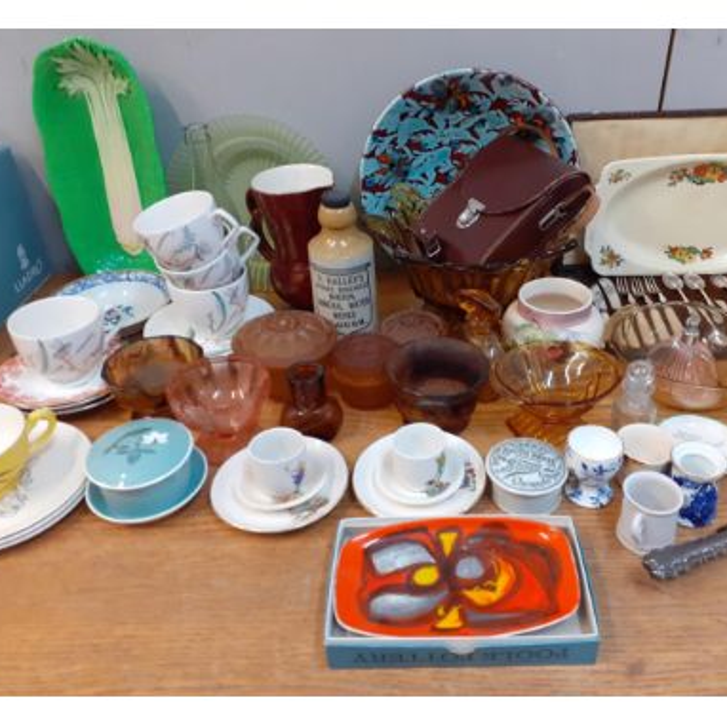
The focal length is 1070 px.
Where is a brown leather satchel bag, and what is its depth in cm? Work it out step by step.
Pixel: (507, 206)
Edge pixels: (417, 236), (589, 179)
Apparent size = √((589 - 417)² + (236 - 179)²) = 181 px
Actual size ≈ 20.2 cm
Distance = focal length · actual size / apparent size = 1070 · 20.2 / 181 = 119.4 cm
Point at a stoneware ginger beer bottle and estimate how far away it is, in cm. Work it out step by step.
Pixel: (343, 267)
Edge pixels: (332, 191), (353, 332)
Apparent size = √((353 - 332)² + (332 - 191)²) = 143 px
Actual size ≈ 15.8 cm
Distance = focal length · actual size / apparent size = 1070 · 15.8 / 143 = 118.2 cm
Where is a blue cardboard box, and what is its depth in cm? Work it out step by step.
Pixel: (467, 651)
Edge pixels: (324, 625), (598, 628)
Apparent size = √((598 - 324)² + (628 - 625)²) = 274 px
Actual size ≈ 23.3 cm
Distance = focal length · actual size / apparent size = 1070 · 23.3 / 274 = 91.0 cm
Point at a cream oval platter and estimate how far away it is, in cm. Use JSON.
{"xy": [705, 214], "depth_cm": 135.0}
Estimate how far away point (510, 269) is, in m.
1.175
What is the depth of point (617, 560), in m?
0.999
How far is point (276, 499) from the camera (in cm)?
103.6
